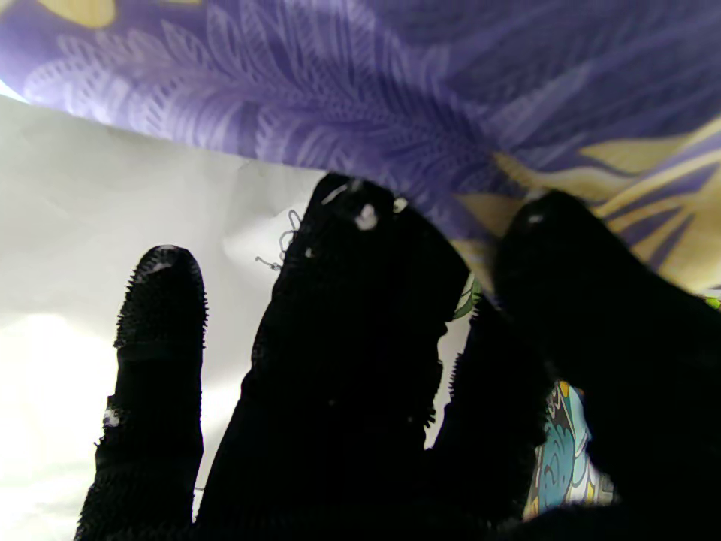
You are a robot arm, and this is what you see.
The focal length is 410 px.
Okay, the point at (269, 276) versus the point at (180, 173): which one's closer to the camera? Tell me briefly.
That's the point at (180, 173).
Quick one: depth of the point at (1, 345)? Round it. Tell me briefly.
Maybe 40 cm.
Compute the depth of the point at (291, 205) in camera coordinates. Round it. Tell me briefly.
71 cm, roughly.
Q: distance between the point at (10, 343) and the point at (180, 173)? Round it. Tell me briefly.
That's roughly 29 cm.
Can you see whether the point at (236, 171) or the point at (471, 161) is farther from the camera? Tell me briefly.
It would be the point at (236, 171).
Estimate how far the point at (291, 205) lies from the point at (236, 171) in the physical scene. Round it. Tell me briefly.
It's about 11 cm.
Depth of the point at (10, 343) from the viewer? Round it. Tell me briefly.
About 40 cm from the camera.
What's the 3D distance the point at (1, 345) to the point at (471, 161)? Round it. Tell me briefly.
Roughly 51 cm.
